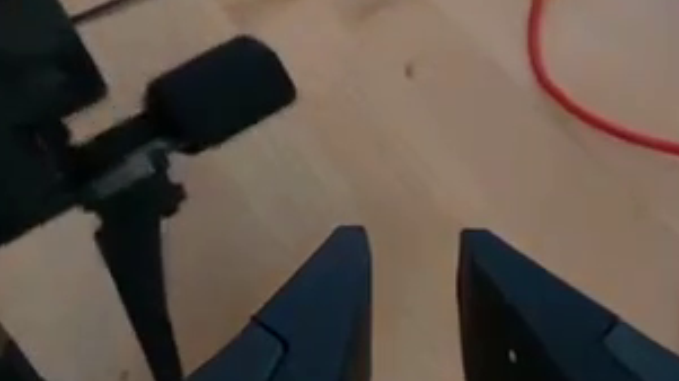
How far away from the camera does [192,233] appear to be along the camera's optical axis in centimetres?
32.1

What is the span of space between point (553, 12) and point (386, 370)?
0.189 metres

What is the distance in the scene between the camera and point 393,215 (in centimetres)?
30.6

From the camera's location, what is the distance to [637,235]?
281 mm

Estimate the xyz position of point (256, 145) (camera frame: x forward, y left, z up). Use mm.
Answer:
(340, 39, 21)

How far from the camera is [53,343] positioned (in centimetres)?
30.5

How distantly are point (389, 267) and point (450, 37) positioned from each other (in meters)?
0.123

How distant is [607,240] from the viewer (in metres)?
0.282

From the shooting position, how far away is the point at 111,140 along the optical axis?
0.740 feet

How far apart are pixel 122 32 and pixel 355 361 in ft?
1.186

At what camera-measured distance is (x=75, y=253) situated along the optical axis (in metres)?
0.327

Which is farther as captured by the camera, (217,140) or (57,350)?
(57,350)

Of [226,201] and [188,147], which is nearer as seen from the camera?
[188,147]

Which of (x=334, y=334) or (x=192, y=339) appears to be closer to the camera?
(x=334, y=334)

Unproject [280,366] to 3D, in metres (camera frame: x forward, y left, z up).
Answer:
(0.067, 0.005, -0.016)

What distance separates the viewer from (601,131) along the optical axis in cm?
30.8

